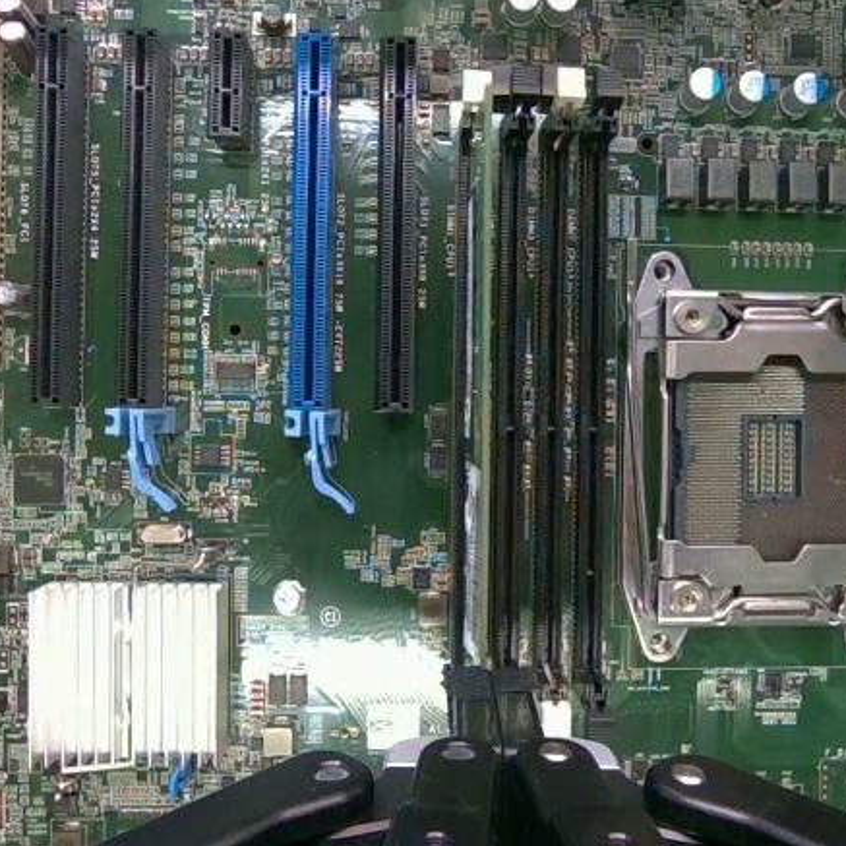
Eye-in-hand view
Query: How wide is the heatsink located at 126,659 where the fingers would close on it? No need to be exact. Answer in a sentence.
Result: I'd put it at 2 inches.
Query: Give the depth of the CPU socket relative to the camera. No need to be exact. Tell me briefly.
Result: Roughly 8 inches from the viewpoint.
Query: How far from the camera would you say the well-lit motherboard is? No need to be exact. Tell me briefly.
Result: Maybe 8 inches.
